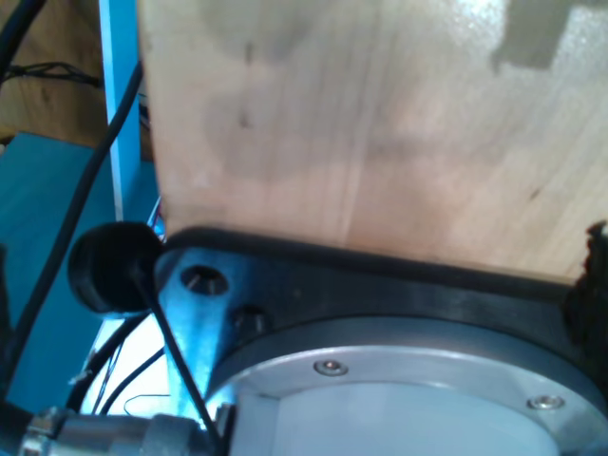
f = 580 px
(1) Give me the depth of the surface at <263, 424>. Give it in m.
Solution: 0.150 m
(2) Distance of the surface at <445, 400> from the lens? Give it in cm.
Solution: 13.9 cm
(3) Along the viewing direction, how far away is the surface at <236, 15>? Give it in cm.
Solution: 9.9 cm
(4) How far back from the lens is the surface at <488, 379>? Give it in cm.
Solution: 14.0 cm
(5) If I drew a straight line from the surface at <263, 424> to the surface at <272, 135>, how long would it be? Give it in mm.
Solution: 77 mm
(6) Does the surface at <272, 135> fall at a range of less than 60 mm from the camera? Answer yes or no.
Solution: No
